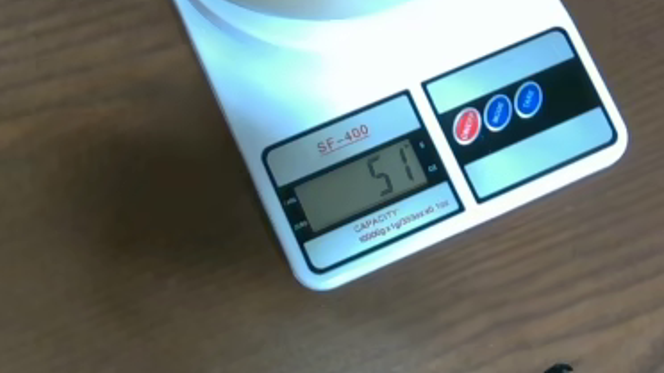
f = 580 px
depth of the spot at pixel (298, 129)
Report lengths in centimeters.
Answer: About 23.8 cm.
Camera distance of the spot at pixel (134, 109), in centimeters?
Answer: About 25.7 cm.
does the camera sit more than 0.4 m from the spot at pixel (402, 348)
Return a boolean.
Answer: False
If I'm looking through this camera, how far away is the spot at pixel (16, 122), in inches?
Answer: About 9.9 in.
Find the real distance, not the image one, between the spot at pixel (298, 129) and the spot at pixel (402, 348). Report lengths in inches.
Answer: About 3.9 in.
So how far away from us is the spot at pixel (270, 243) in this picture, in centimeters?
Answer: About 24.5 cm.
